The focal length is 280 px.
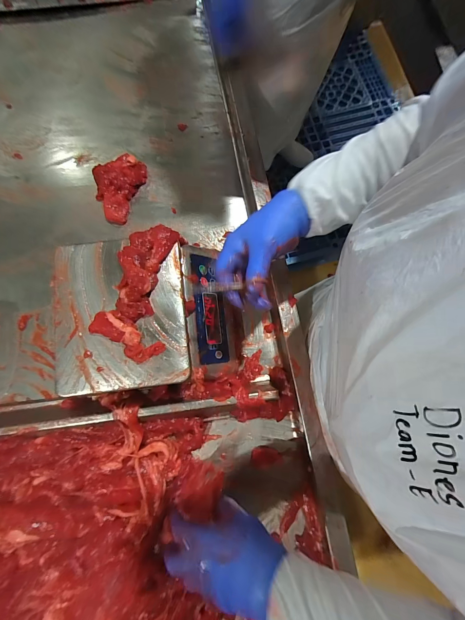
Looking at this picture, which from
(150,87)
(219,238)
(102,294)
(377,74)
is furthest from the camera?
(377,74)

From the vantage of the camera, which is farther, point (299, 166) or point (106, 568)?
point (299, 166)

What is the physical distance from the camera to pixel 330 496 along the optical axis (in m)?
0.435

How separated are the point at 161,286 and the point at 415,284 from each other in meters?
0.326

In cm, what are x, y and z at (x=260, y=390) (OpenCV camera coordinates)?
(4.6, 13.1, 45.6)

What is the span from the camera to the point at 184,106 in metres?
0.633

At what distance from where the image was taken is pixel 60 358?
0.398m

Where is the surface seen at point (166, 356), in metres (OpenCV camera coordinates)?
(-0.094, 0.066, 0.399)

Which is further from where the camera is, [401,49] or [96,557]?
[401,49]

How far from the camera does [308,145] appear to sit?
4.207 feet

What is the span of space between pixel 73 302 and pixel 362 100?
5.109 feet

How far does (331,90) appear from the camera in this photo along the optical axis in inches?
50.11

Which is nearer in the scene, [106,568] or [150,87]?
[106,568]

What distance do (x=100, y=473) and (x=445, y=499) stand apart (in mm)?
464

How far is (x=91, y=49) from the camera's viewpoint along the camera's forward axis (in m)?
0.658

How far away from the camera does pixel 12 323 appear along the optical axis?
539mm

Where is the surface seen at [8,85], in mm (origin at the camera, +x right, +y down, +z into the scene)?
(-520, -523, 651)

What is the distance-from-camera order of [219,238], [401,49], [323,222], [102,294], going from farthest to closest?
[401,49] → [219,238] → [102,294] → [323,222]

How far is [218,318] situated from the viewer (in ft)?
1.562

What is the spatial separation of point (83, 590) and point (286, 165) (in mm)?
1483

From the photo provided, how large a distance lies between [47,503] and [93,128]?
2.357 ft

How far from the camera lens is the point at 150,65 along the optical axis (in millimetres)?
652

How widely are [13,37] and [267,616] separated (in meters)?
1.195
